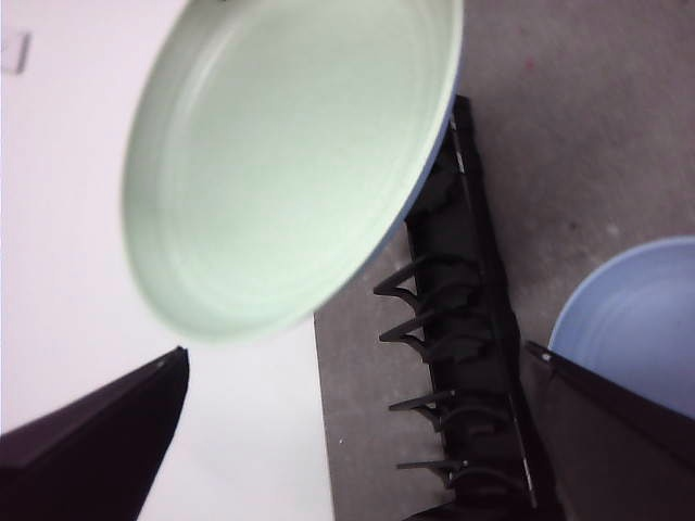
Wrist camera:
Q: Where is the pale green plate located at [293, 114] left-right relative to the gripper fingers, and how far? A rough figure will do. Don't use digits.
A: left thirty-four millimetres
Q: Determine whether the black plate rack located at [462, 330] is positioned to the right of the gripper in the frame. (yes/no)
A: yes
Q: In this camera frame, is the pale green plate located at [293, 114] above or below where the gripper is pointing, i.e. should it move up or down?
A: up
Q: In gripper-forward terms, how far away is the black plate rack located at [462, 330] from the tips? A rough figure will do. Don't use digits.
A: two hundred eighty-three millimetres
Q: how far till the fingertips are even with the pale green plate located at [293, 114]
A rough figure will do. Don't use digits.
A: one hundred seventy millimetres
